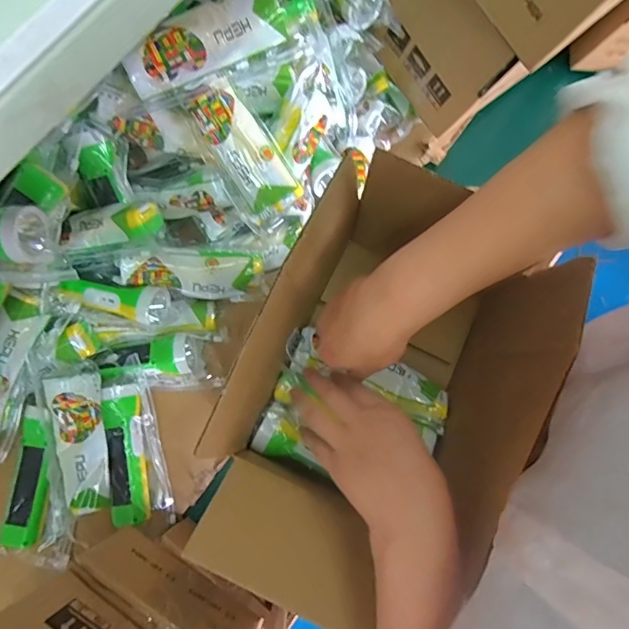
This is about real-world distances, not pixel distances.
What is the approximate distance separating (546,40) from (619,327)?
11.54 inches

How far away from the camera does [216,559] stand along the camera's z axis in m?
0.331

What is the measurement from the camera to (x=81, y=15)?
210mm

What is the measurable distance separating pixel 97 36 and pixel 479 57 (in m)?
0.460

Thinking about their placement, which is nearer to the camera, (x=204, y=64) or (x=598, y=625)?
(x=598, y=625)

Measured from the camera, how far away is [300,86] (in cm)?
51.3

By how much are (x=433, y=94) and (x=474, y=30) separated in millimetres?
103

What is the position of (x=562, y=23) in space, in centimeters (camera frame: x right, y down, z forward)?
(22.3, -26.2, 40.7)

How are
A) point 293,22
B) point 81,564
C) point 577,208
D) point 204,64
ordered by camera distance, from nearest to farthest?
point 577,208
point 81,564
point 204,64
point 293,22

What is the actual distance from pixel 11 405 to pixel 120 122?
1.158 feet

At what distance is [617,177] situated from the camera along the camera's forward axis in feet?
0.754

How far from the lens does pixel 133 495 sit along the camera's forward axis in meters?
0.556

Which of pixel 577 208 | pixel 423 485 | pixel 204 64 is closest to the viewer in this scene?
pixel 577 208

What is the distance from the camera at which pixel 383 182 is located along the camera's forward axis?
38.4cm

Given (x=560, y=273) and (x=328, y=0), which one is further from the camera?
(x=328, y=0)

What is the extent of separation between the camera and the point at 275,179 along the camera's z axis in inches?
20.67

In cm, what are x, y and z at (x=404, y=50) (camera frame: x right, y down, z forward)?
(11.9, -35.0, 59.9)

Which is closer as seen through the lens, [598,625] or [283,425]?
[598,625]

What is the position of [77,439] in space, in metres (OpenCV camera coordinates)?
(-0.284, 0.150, 0.542)

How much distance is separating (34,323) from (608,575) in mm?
579

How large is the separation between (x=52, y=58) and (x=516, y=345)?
0.392 m

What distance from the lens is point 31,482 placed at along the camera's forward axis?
565mm

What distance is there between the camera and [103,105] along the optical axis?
48.3cm
